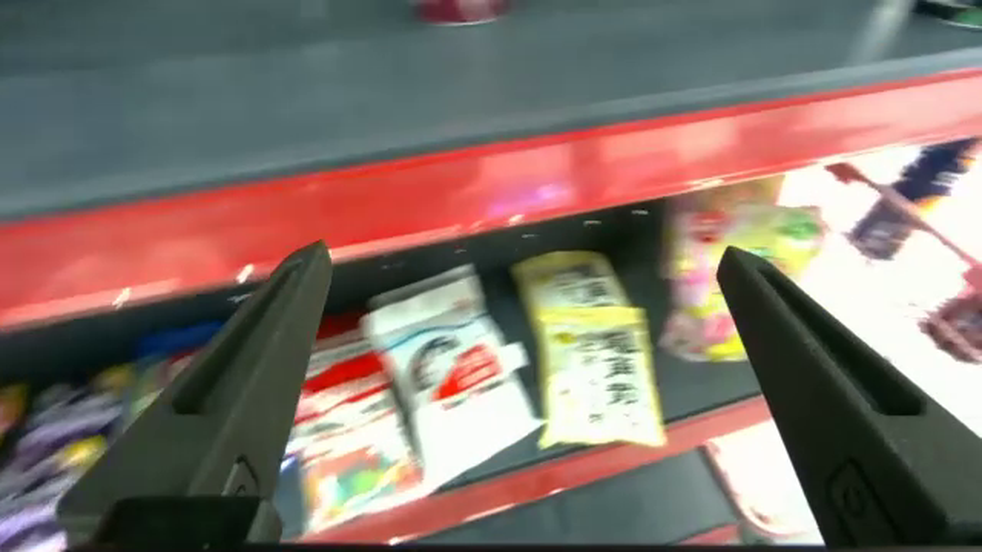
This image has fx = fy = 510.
> Measure the width of the snack bags from the image.
0.131 m
> Which object has the greater depth, the snack bags or the shelf?
the snack bags
